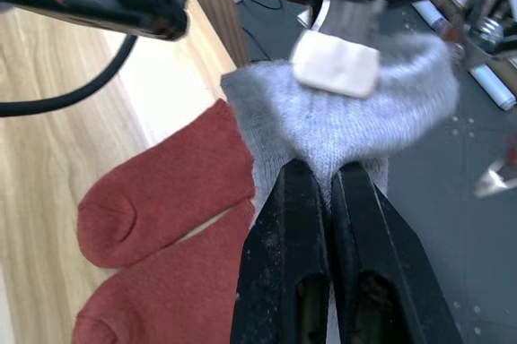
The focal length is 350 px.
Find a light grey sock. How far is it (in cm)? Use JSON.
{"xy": [358, 116], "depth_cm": 9.2}
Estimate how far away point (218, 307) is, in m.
0.238
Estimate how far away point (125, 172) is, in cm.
28.3
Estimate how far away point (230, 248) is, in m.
0.257
